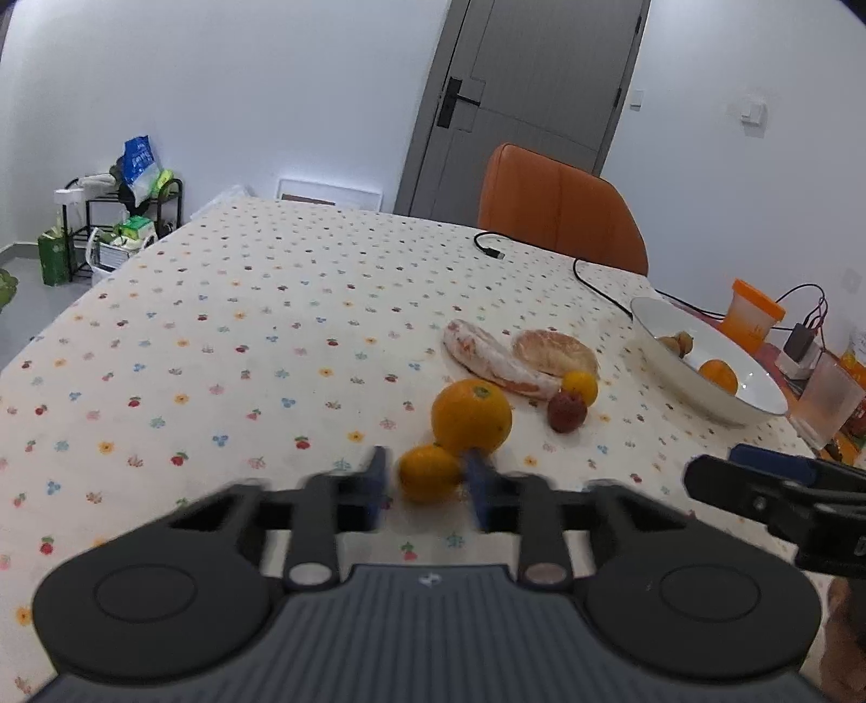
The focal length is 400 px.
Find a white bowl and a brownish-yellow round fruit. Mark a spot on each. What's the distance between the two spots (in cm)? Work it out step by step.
White bowl: at (747, 409), depth ≈ 25.2 cm
Brownish-yellow round fruit: at (470, 413), depth ≈ 17.7 cm
Offset in the image plane ≈ 24.1 cm
Depth offset = 25.2 − 17.7 = 7.5 cm
Straight-line distance = √(offset in the image plane² + depth offset²) = √(24.1² + 7.5²) = 25.2 cm
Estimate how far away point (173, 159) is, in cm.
138.7
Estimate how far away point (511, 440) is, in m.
0.211
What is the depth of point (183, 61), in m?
1.141
